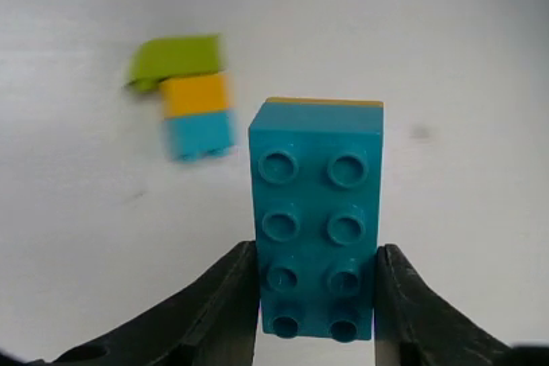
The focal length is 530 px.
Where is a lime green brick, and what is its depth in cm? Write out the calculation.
Pixel: (170, 57)
Edge pixels: (129, 71), (219, 46)
Apparent size = √((219 − 129)² + (71 − 46)²) = 93 px
Physical size ≈ 4.6 cm
Depth = focal length × physical size ÷ apparent size = 530 × 4.6 ÷ 93 = 26.2 cm
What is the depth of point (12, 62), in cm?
25.5
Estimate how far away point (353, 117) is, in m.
0.13
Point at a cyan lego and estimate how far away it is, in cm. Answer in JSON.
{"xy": [314, 151], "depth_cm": 12.4}
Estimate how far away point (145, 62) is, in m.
0.25
